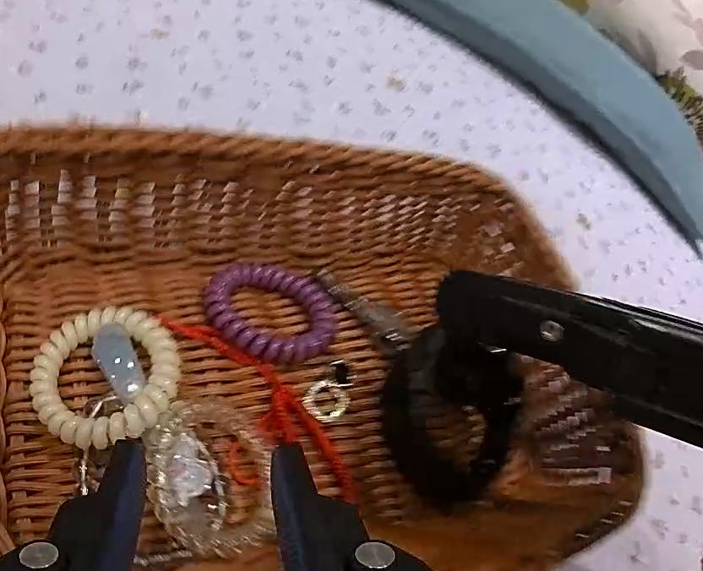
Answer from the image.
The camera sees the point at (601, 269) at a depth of 17.7 inches.
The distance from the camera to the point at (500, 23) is 22.8 inches.
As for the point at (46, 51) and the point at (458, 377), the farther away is the point at (46, 51).
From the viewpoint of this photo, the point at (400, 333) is 9.0 inches away.
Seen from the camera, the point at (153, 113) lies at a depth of 11.4 inches.
